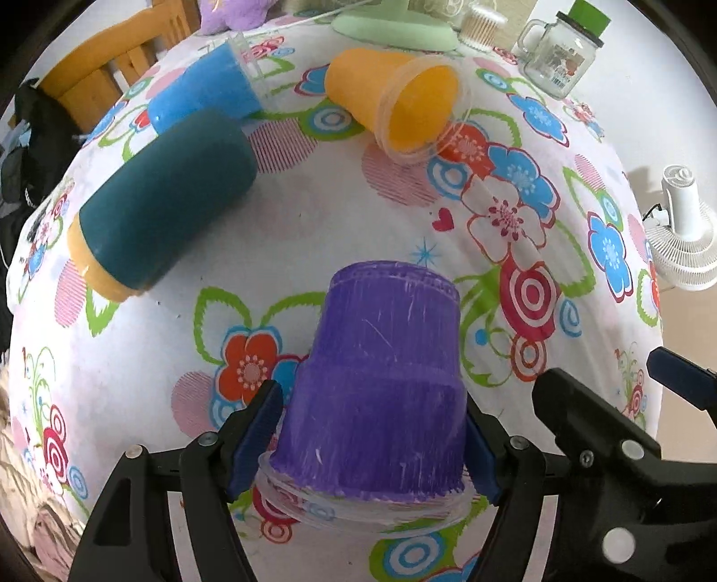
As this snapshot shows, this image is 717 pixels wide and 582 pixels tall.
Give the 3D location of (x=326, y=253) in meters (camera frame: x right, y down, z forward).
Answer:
(-0.018, -0.031, 0.144)

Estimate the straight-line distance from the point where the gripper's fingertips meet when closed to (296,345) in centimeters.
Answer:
3.6

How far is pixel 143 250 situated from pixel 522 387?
21.9cm

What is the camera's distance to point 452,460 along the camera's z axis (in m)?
0.070

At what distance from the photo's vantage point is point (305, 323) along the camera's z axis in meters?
0.135

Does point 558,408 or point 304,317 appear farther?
point 304,317

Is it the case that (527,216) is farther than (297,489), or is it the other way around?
(527,216)

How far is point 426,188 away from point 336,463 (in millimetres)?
159

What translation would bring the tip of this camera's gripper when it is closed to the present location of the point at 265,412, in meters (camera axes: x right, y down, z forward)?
(-0.034, 0.002, -0.039)

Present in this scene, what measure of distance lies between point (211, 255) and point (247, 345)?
57 millimetres

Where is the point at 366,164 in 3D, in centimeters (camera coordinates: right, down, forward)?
(0.4, -9.5, 15.8)

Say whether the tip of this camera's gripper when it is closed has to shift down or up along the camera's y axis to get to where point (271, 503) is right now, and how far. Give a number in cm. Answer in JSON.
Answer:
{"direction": "down", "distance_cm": 6.3}

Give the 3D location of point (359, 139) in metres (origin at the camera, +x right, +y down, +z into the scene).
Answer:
(-0.001, -0.119, 0.163)

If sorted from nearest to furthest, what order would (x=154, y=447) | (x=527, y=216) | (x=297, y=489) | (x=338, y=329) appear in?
1. (x=297, y=489)
2. (x=338, y=329)
3. (x=154, y=447)
4. (x=527, y=216)

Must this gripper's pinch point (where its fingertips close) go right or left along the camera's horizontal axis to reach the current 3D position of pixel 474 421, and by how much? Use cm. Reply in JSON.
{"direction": "right", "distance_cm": 3.8}

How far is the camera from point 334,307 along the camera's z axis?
9.1cm

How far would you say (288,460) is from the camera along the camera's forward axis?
0.068m

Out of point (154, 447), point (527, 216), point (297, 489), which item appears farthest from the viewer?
point (527, 216)

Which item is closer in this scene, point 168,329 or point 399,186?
point 168,329

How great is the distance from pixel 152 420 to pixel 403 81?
22.5 centimetres

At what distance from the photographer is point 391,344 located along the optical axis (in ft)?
0.251

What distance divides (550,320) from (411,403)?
13.6 centimetres

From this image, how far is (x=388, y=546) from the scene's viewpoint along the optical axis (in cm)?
11.2

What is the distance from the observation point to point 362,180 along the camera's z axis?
155mm

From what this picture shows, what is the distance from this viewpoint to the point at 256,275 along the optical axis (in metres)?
0.138

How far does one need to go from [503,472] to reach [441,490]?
1.9 centimetres

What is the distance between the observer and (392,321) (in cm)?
8.0
